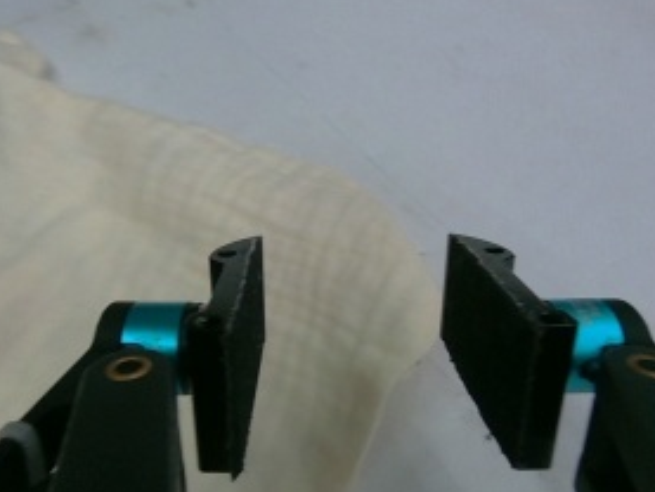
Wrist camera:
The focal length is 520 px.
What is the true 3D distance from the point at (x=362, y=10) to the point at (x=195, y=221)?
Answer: 14.6 cm
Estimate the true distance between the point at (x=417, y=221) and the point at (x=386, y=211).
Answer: 1.2 cm
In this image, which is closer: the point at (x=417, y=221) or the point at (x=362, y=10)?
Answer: the point at (x=417, y=221)
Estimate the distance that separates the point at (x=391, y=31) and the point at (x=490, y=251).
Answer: 18.7 cm
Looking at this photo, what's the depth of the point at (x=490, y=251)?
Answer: 9.7 cm
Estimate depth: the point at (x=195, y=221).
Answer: 19.6 cm
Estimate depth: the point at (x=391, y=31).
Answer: 25.1 cm
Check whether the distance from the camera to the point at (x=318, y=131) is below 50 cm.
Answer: yes
